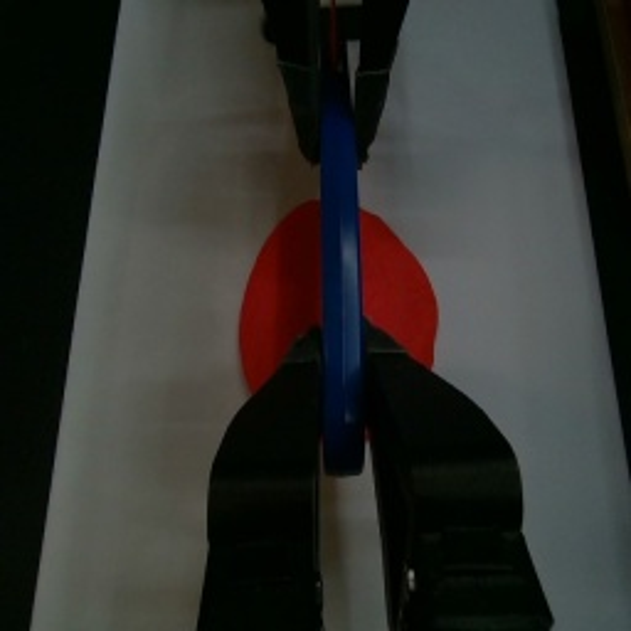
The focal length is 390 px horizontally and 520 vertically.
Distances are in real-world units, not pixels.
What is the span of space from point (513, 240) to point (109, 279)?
0.22 metres

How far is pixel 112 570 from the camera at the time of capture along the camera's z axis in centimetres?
17.8

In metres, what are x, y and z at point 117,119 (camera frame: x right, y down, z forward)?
(-0.125, -0.094, 0.243)

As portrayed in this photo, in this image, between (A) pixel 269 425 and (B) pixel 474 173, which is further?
(B) pixel 474 173

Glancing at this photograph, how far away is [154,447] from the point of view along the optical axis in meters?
0.19

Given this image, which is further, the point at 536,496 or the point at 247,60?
the point at 247,60

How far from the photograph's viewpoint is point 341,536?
0.17 metres

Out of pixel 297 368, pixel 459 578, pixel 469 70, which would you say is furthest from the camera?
pixel 469 70

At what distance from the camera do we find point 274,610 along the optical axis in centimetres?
6.4

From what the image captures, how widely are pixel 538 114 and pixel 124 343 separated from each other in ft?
0.83

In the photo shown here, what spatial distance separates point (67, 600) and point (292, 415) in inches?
6.36

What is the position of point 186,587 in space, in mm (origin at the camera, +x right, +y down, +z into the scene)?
(-59, 92, 174)

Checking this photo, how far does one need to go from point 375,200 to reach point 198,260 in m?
0.10

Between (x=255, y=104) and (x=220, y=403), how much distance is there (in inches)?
5.42

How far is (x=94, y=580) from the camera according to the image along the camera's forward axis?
0.583 ft

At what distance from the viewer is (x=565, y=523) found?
170mm

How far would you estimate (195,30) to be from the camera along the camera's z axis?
0.26m

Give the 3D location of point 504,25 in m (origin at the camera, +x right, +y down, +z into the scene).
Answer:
(0.118, -0.136, 0.239)

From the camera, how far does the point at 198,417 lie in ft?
0.63

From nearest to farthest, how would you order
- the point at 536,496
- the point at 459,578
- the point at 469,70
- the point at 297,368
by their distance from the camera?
the point at 459,578 → the point at 297,368 → the point at 536,496 → the point at 469,70

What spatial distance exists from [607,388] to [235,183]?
0.21 m

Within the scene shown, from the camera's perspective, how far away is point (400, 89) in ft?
0.76

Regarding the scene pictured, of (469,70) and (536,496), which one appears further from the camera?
(469,70)
